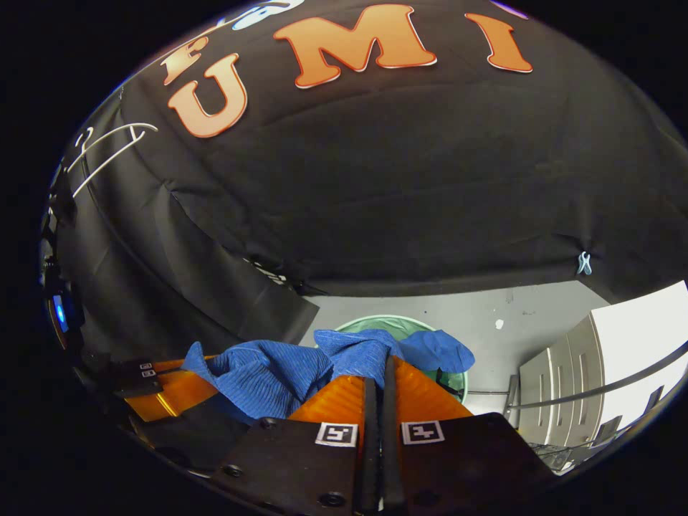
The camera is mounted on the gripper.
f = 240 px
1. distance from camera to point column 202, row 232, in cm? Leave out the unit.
78.7
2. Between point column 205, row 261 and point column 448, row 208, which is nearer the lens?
point column 448, row 208
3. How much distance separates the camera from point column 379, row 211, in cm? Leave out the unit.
77.9
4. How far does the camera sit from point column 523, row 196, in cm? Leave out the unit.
61.9
